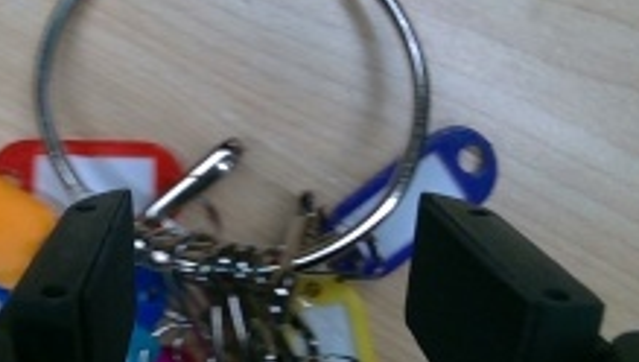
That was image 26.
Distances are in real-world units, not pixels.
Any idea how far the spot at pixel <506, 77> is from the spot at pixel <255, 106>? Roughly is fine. Just about 0.06 m.
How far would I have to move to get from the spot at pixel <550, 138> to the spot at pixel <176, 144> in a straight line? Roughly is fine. Looks like 0.09 m.
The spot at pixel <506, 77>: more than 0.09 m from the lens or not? Yes
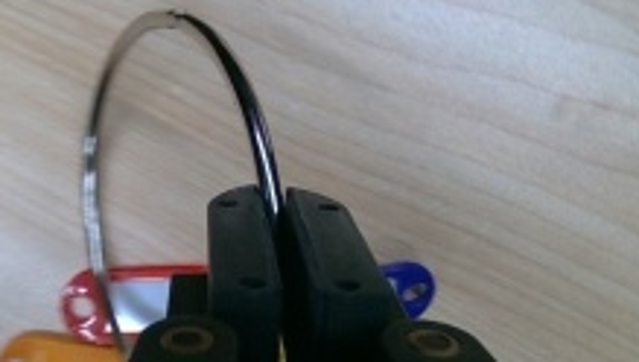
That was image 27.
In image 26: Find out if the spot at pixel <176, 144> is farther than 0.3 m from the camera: No
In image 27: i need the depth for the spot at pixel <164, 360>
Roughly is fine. Close to 0.07 m.
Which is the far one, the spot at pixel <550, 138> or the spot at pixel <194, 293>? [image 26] My answer is the spot at pixel <550, 138>.
